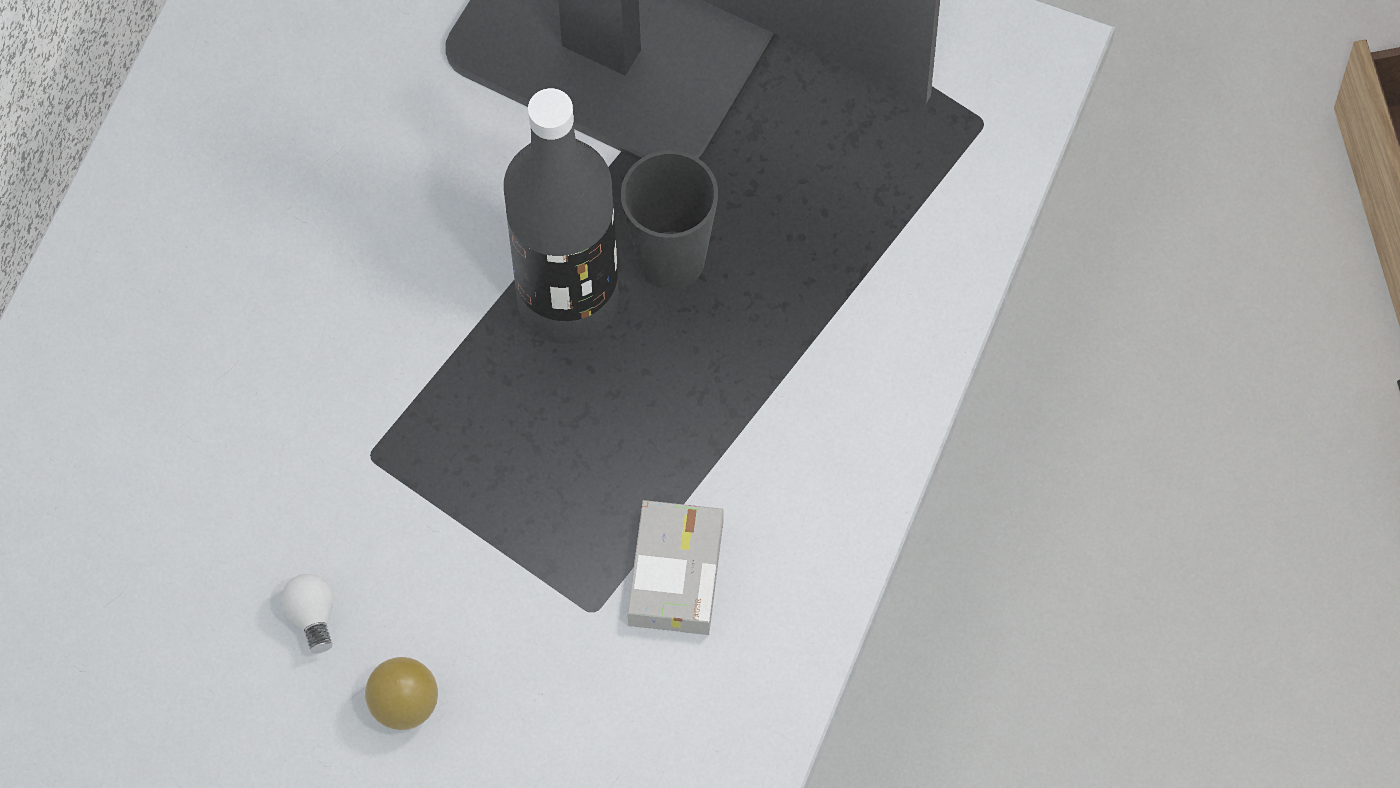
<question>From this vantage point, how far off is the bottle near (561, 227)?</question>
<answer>about 2.70 meters</answer>
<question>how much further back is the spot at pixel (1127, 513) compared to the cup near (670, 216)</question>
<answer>about 0.66 meters</answer>
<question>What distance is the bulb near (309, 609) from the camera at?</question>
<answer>about 2.76 meters</answer>
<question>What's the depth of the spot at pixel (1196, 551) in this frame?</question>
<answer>about 3.54 meters</answer>
